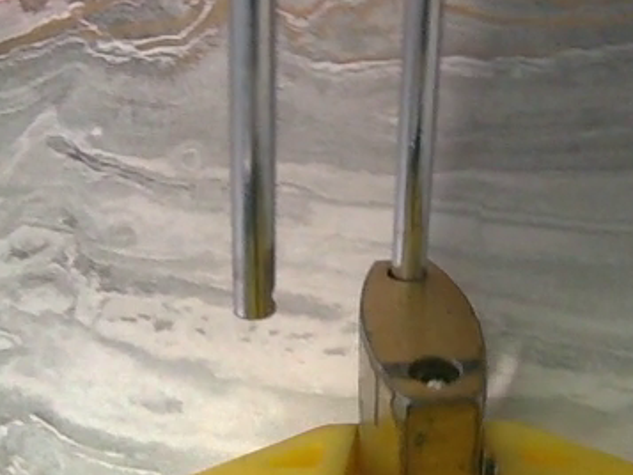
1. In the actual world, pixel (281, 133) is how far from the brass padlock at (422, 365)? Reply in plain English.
About 1.9 in.
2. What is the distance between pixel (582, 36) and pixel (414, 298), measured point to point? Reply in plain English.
It's about 1.8 in.
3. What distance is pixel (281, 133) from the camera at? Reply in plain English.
Looks like 4.2 in.
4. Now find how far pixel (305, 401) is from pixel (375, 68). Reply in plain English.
Around 2.0 in, point to point.
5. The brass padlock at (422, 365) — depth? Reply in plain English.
About 2.9 in.
